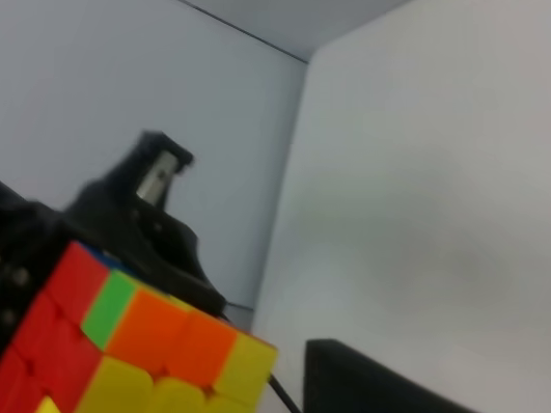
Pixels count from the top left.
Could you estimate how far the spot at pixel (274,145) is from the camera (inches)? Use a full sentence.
Relative to the camera, the spot at pixel (274,145) sits at a depth of 40.5 in.

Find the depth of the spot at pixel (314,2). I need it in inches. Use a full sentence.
The estimated depth of the spot at pixel (314,2) from the camera is 34.6 in.

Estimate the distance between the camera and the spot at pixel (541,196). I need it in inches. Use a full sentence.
The photo places the spot at pixel (541,196) at a depth of 21.3 in.

